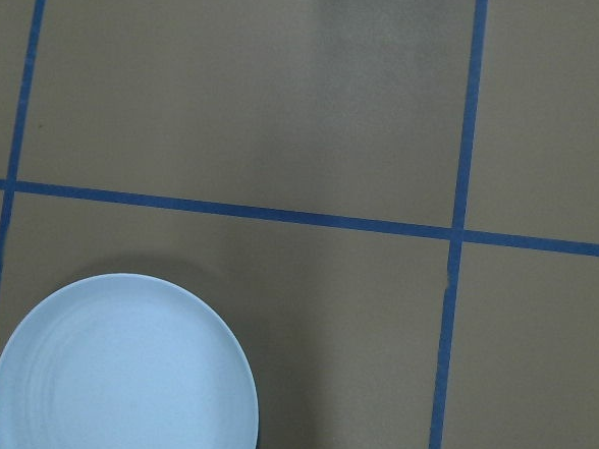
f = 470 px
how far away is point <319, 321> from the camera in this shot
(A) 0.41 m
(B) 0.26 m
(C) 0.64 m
A

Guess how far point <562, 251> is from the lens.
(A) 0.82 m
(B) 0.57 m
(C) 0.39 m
C

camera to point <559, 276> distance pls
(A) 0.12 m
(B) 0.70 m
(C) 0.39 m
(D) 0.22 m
C

